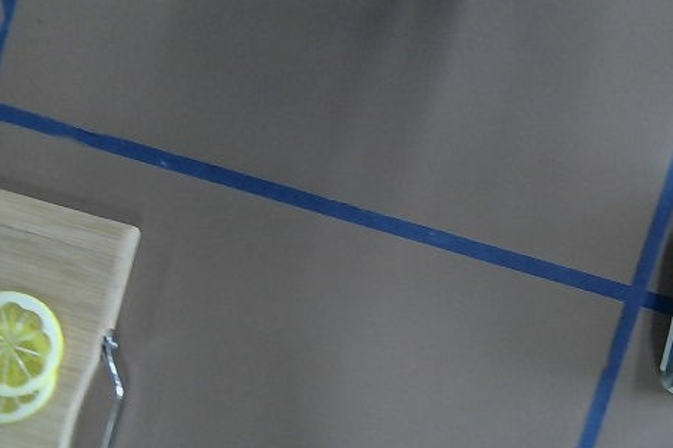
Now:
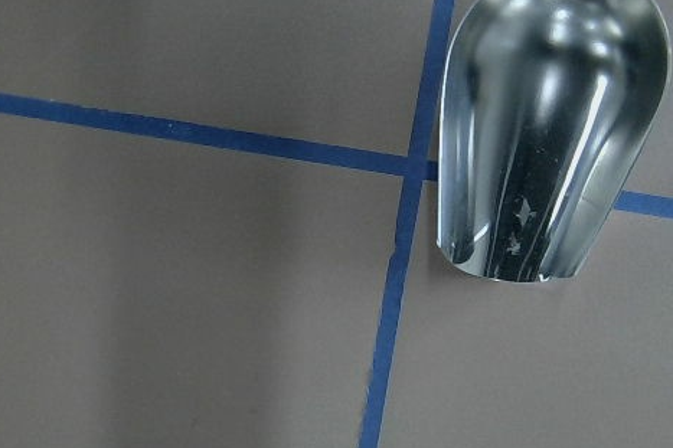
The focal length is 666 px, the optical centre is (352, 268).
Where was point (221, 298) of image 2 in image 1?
[451, 386]
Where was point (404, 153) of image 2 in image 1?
[628, 282]
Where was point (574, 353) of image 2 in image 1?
out of view
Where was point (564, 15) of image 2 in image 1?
out of view
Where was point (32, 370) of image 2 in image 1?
[274, 428]
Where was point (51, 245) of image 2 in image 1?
[310, 321]
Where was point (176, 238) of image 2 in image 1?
[421, 329]
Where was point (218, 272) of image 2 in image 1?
[452, 363]
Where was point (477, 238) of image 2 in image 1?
out of view
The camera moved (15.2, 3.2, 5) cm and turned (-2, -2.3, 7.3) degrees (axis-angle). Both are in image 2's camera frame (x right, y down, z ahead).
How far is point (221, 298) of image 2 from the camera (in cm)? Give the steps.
In image 1: (451, 386)
Lens distortion: small
Without the rotation = (451, 386) rotated by (2, 2.3, -7.3) degrees = (491, 348)
Disparity in x = 491 - 221 = 270 px
Pixels from centre = 491 - 352 = 139 px
Depth = (focal length * move right - pixels from centre * move ahead) / disparity = (666 * 15.2 - 139 * 5) / 270 = (10123.2 - 695) / 270 = 9428.2 / 270 = 34.9 cm
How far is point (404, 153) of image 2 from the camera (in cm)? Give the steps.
In image 1: (628, 282)
Lens distortion: small
Without the rotation = (628, 282) rotated by (2, 2.3, -7.3) degrees = (658, 221)
Disparity in x = 658 - 404 = 254 px
Pixels from centre = 658 - 352 = 306 px
Depth = (focal length * move right - pixels from centre * move ahead) / disparity = (666 * 15.2 - 306 * 5) / 254 = (10123.2 - 1530) / 254 = 8593.2 / 254 = 33.8 cm
